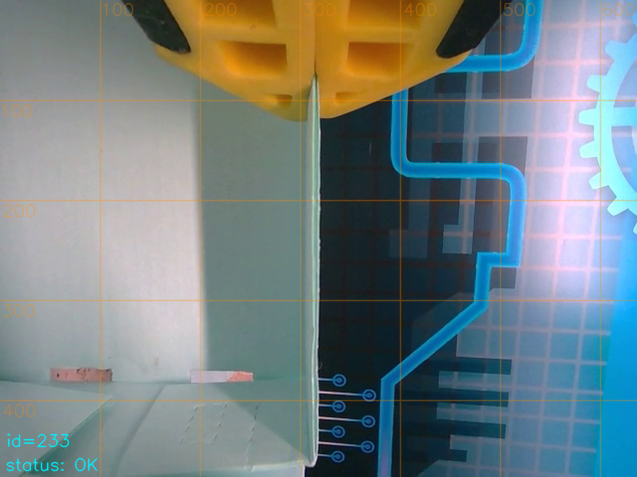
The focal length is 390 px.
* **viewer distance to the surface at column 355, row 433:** 51 cm
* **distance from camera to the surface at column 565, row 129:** 42 cm
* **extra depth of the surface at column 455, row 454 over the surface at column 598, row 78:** 8 cm
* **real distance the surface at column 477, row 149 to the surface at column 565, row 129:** 10 cm
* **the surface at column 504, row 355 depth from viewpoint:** 47 cm
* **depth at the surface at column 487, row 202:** 44 cm
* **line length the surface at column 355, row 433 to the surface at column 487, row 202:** 34 cm
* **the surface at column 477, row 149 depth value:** 44 cm
